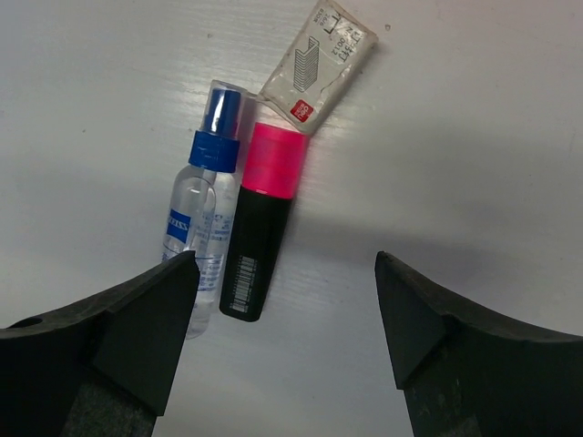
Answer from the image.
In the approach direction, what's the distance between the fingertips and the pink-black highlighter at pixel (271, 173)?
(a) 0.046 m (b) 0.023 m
a
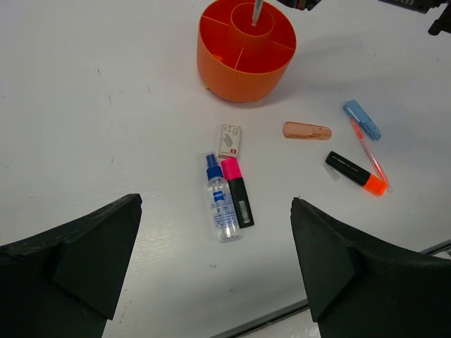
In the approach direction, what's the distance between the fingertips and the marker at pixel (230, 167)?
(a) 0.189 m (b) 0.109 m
a
